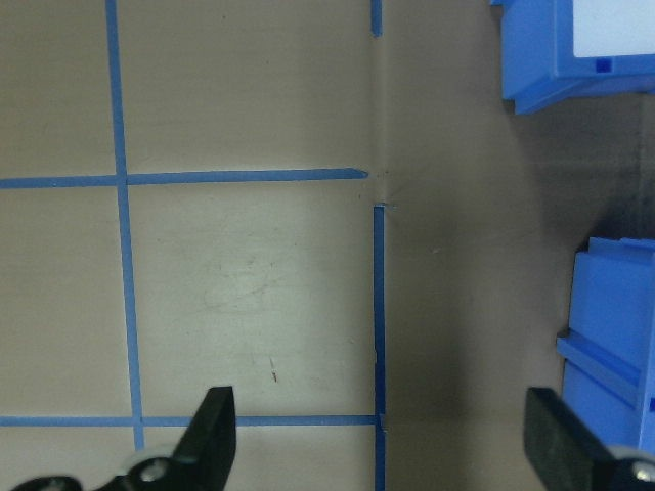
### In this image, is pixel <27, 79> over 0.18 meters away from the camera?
yes

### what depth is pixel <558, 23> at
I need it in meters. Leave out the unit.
0.294

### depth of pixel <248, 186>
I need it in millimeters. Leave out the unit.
438

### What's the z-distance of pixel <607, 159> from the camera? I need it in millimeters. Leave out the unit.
423

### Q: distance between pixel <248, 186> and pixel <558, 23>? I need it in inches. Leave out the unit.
10.8

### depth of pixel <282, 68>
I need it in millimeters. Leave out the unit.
426

